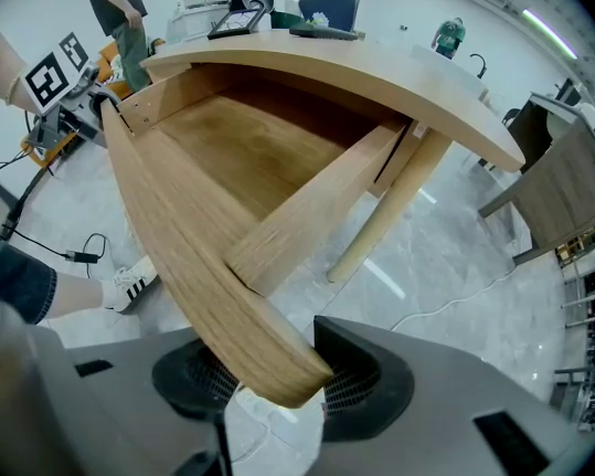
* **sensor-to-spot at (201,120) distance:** 18.1 centimeters
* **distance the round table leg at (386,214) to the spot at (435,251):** 52.2 centimeters
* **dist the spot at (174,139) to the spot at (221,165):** 9.6 centimeters
